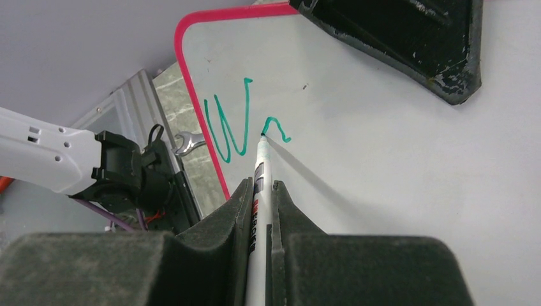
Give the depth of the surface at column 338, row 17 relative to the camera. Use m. Roughly 0.111m.
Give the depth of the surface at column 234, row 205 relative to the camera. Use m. Roughly 0.105m.
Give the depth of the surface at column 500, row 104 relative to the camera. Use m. Roughly 0.121m.
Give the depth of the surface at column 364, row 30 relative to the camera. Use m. Roughly 0.112m.
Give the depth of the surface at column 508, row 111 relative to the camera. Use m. Roughly 0.122m.
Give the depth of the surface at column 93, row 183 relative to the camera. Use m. Roughly 0.306m.
